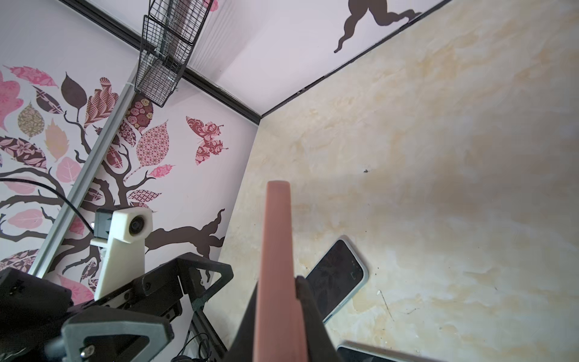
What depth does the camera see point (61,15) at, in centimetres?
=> roughly 59.6 centimetres
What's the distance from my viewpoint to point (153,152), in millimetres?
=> roughly 700 millimetres
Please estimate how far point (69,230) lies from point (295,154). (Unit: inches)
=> roughly 25.9 inches
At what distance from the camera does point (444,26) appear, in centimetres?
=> roughly 34.9 centimetres
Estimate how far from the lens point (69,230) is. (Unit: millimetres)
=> roughly 562 millimetres
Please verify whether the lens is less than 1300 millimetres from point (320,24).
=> yes
